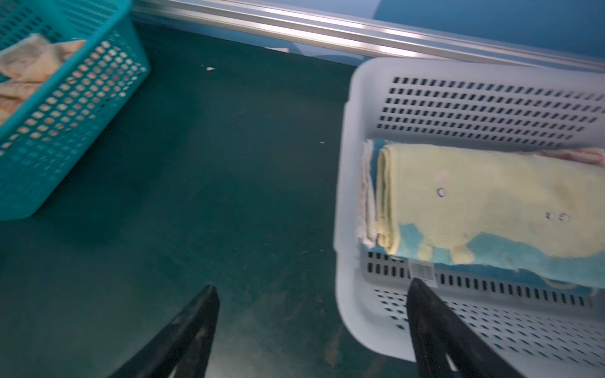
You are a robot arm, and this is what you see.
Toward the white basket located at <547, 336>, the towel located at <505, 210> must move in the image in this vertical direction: down.
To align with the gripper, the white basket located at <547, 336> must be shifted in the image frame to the left.
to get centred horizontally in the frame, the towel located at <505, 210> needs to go left.
